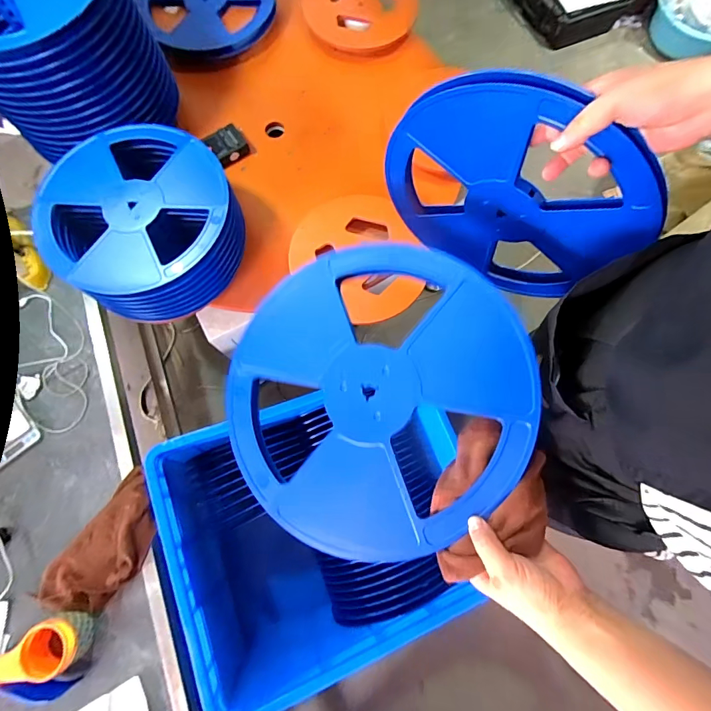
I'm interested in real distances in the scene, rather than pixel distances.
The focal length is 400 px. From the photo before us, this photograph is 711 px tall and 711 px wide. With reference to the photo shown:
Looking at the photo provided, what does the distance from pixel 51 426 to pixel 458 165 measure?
33.92 inches

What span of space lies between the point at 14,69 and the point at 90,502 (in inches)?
30.25

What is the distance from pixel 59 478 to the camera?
74.8cm

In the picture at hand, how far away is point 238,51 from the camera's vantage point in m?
0.96

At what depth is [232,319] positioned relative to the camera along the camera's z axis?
34.14 inches

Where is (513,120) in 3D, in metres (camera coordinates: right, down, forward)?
(0.152, -0.225, 0.380)

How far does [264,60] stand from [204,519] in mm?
1088

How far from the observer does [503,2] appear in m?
1.66

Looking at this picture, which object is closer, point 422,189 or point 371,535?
point 371,535

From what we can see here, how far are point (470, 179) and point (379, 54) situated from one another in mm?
710

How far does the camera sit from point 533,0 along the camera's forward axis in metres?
1.59

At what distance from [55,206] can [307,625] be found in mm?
971

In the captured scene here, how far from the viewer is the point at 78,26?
0.67m

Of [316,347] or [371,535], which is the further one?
[316,347]

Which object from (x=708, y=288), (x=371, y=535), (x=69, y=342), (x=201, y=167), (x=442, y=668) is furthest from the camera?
(x=442, y=668)

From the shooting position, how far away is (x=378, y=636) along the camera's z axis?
73.0cm

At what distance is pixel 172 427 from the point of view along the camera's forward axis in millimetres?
1206

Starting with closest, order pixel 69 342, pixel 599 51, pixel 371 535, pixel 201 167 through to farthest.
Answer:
pixel 371 535 < pixel 201 167 < pixel 69 342 < pixel 599 51

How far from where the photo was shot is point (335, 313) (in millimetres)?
440

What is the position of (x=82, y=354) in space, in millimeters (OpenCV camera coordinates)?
(-562, -2, 815)

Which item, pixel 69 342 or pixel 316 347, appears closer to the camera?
pixel 316 347

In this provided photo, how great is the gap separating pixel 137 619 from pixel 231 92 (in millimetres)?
1117

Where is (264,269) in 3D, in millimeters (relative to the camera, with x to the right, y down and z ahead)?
(-189, -178, 820)
